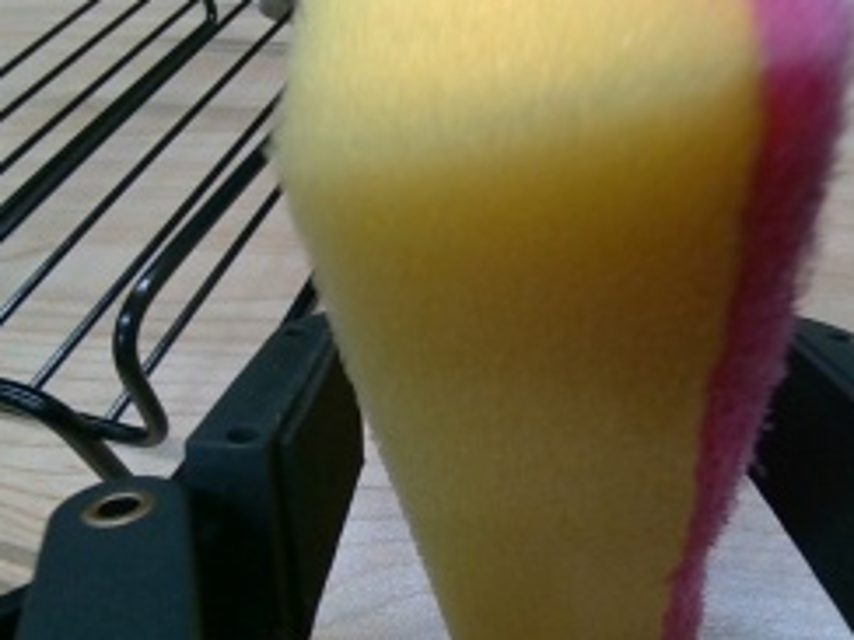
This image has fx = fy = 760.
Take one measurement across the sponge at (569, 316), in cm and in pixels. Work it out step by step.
Physical size ≈ 3.1 cm
Edge pixels: (317, 274), (782, 353)
Size in the image = sqrt((782 - 317)^2 + (353 - 274)^2) = 472 px
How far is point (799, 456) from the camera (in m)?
0.09
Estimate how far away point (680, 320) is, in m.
0.05
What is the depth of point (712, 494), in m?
0.07
